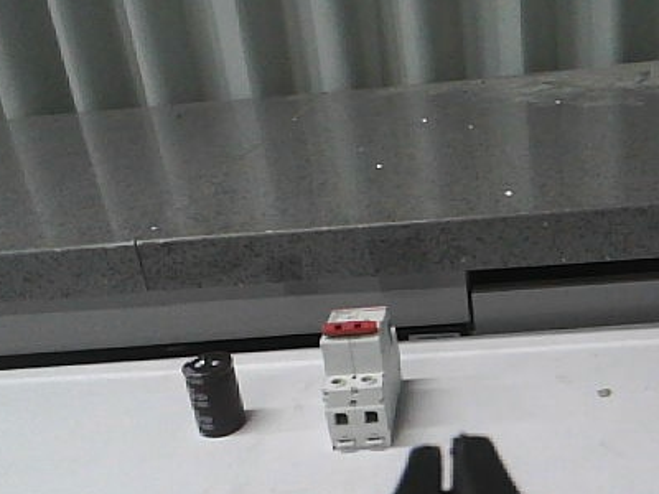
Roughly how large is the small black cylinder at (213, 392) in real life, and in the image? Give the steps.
Real size ≈ 5.2 cm
Edges: (204, 354), (225, 436)
Size in pixels = √((225 − 204)² + (436 − 354)²) = 85 px
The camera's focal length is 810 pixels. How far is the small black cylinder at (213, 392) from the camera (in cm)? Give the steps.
Distance = focal length × real size / size in pixels = 810 × 5.2 / 85 = 49.6 cm
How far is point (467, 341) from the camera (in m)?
0.59
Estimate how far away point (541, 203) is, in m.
0.56
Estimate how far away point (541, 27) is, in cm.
105.0
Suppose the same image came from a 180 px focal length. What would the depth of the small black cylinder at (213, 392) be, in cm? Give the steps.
Distance = focal length × real size / size in pixels = 180 × 5.2 / 85 = 11.0 cm
